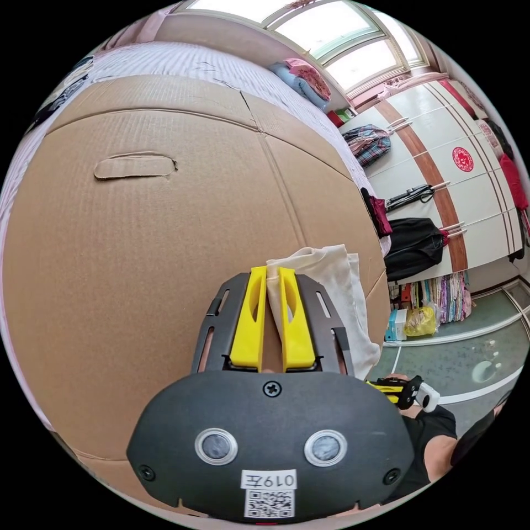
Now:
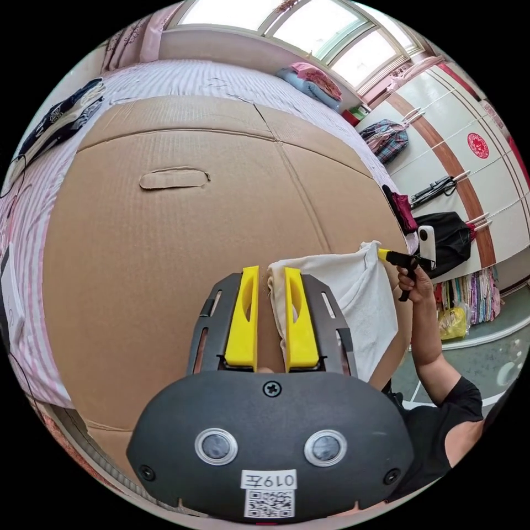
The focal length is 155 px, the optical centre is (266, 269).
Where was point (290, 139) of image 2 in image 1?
[274, 132]
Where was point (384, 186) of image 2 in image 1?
[362, 189]
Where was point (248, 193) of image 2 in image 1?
[222, 187]
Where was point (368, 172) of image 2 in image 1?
[348, 174]
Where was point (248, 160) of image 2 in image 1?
[225, 148]
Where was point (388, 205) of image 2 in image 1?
[365, 207]
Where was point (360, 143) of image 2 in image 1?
[342, 144]
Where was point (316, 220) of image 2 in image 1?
[297, 222]
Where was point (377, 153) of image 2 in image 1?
[357, 156]
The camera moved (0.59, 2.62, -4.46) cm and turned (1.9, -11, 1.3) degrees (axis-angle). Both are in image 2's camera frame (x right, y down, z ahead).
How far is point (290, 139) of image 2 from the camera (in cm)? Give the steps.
Match in image 1: (274, 132)
Lens distortion: too large to triangulate
Depth ≈ 44.9 cm
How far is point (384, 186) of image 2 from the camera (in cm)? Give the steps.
Match in image 1: (362, 189)
Lens distortion: too large to triangulate
Depth ≈ 87.0 cm
